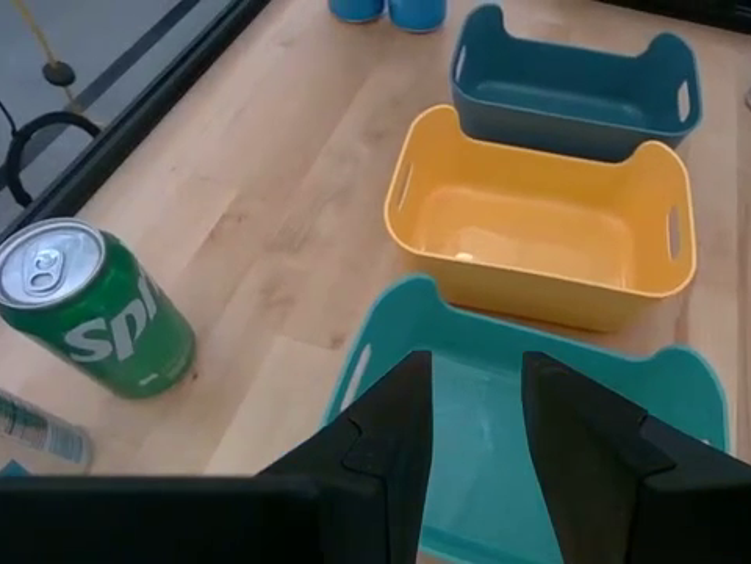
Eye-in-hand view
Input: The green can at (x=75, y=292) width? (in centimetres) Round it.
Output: 7 cm
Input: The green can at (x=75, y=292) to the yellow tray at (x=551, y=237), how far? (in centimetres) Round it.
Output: 34 cm
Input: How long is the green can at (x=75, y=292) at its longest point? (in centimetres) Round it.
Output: 13 cm
